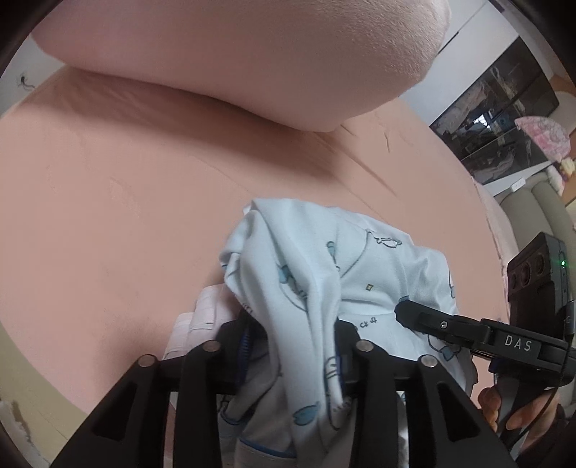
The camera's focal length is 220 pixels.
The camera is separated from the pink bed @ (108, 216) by 0.149 meters.
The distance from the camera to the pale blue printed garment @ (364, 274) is 0.125 meters.
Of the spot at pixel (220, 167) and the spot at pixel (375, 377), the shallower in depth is the spot at pixel (375, 377).
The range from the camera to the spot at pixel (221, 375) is 0.068 meters.
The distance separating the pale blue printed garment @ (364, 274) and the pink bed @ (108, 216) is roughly 0.210 meters.
